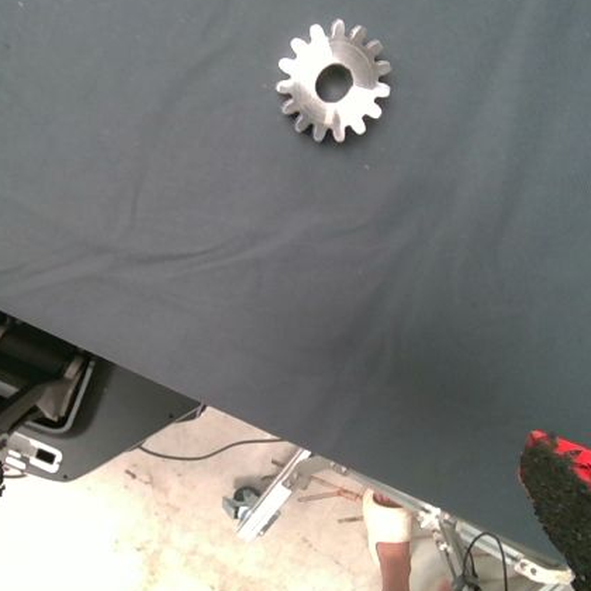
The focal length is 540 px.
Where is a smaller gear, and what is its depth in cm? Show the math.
Pixel: (342, 52)
Edge pixels: (287, 115), (381, 48)
Size in pixels = √((381 - 287)² + (115 - 48)²) = 115 px
Actual size ≈ 5.2 cm
Depth = focal length × actual size / size in pixels = 540 × 5.2 / 115 = 24.4 cm
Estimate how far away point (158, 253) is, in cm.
31.1
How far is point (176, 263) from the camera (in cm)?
31.2
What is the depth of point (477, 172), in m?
0.28
